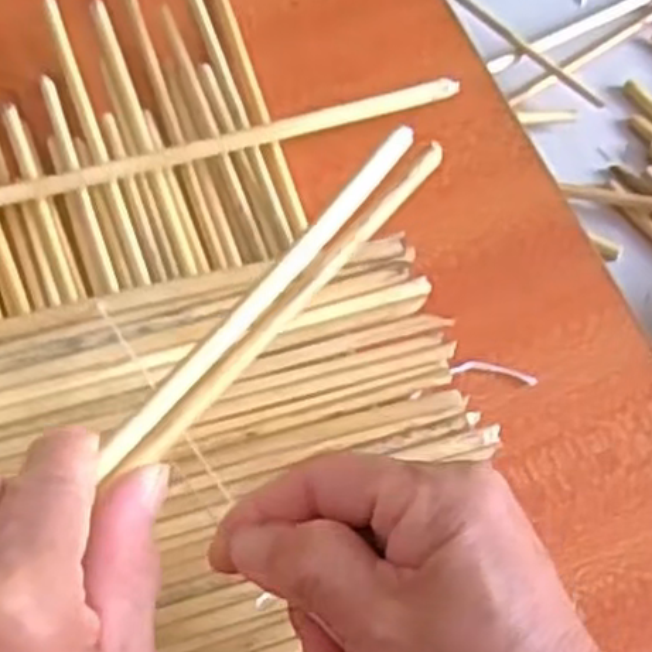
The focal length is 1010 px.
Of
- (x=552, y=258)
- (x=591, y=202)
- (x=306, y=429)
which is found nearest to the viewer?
(x=306, y=429)

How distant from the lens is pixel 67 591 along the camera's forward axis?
242 mm

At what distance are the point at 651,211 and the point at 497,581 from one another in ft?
1.828

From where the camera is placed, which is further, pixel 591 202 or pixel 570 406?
pixel 591 202

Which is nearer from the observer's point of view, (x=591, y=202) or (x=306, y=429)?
(x=306, y=429)

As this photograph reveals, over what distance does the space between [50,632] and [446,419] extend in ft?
0.699

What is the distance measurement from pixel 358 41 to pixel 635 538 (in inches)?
10.78

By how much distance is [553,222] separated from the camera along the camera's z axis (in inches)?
18.53

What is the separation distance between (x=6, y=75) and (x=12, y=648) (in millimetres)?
344

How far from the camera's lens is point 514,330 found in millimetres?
446

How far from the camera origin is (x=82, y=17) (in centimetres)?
51.1

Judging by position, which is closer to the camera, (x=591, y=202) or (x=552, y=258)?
(x=552, y=258)

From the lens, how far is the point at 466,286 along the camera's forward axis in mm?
457

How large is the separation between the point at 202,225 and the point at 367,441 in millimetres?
125

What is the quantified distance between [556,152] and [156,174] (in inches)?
15.78

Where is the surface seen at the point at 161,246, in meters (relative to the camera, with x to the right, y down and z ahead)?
(-0.070, -0.033, 0.455)

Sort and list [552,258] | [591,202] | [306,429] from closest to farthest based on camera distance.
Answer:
[306,429]
[552,258]
[591,202]

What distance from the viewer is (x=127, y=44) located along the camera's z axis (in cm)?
50.3

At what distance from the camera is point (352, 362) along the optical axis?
0.421 meters

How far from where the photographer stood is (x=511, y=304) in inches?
17.78

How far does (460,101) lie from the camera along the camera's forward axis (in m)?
0.496

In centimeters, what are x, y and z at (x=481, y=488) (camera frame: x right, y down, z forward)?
(4.3, 4.5, 27.1)

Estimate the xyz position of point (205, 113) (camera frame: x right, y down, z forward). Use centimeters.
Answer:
(-5.4, -9.5, 48.6)
